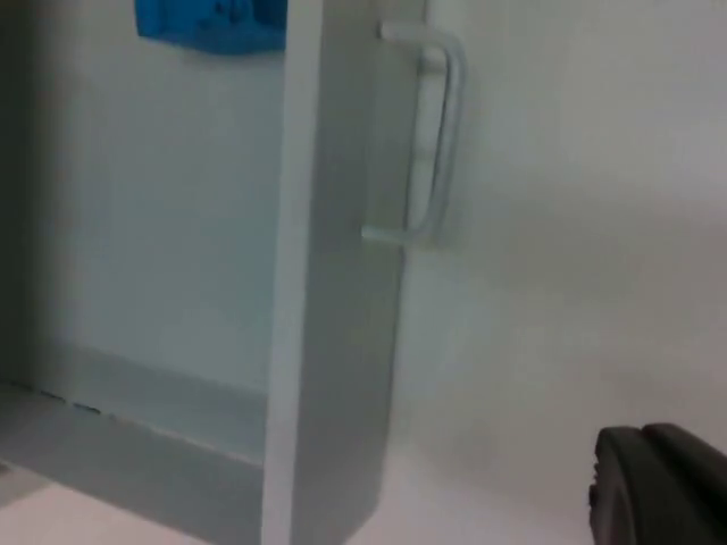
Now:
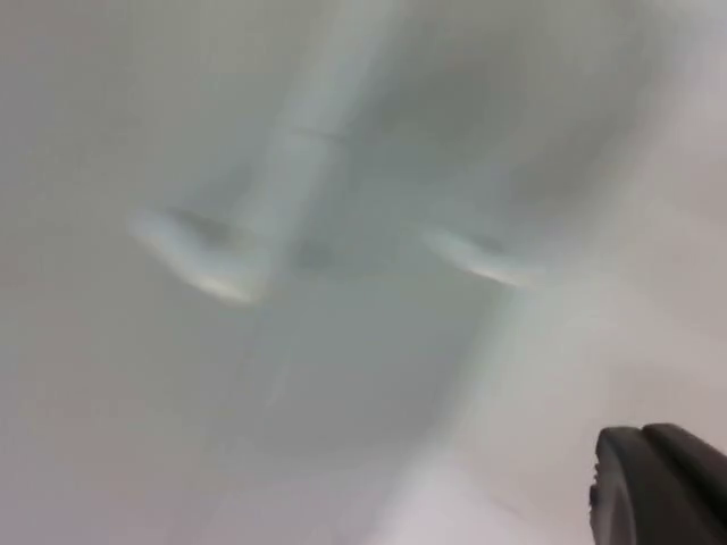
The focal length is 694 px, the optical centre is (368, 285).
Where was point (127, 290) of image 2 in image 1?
out of view
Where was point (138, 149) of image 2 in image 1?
out of view
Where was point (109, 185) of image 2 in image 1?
out of view
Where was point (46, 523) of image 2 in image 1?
out of view
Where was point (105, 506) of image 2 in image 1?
out of view
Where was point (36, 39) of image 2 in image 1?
out of view
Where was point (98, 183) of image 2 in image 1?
out of view
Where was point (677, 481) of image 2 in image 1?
on the gripper
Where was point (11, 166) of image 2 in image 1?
out of view
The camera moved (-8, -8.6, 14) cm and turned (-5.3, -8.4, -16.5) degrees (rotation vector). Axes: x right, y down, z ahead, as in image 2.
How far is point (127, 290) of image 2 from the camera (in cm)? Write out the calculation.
In image 1: out of view, so can't triangulate
Estimated depth ≈ 24.4 cm
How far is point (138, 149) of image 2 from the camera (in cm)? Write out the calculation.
In image 1: out of view, so can't triangulate
Estimated depth ≈ 23.2 cm
